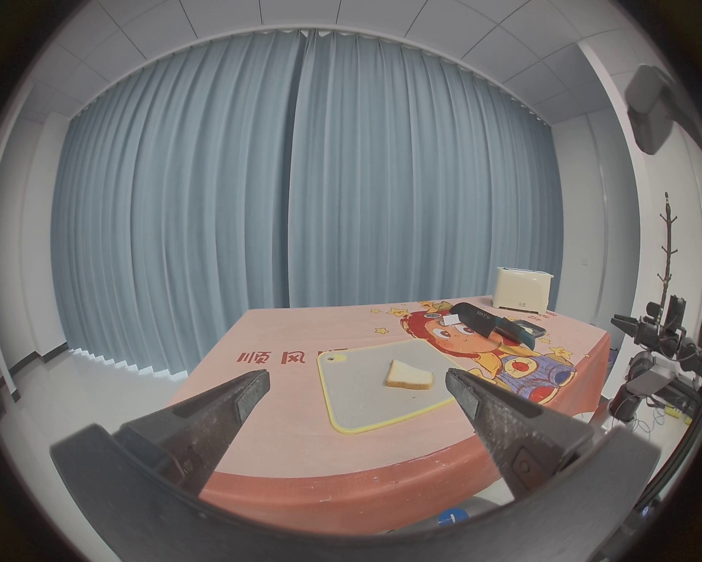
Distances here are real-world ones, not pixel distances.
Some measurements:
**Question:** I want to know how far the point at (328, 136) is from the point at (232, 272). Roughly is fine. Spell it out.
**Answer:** one hundred four centimetres

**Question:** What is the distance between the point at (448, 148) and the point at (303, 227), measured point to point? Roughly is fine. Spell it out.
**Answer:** one hundred twenty-four centimetres

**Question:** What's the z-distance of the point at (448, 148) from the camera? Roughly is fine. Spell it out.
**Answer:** one hundred eighteen centimetres

